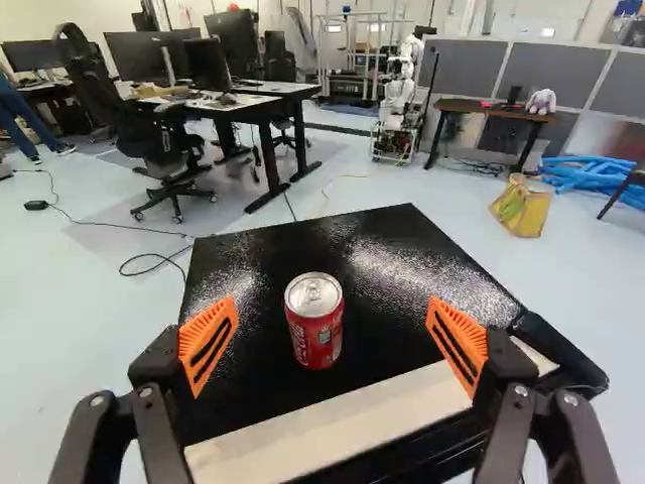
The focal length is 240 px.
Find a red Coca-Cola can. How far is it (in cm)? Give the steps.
Position in the image: (314, 334)
Endpoints: (286, 320), (342, 320)
Size in pixels = 342 − 286 = 56 px
Real size ≈ 5.6 cm
Distance from the camera = focal length × real size / size in pixels = 240 × 5.6 / 56 = 24.0 cm
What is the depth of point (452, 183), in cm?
251.5
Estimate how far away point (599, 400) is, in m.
0.961
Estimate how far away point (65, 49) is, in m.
1.107
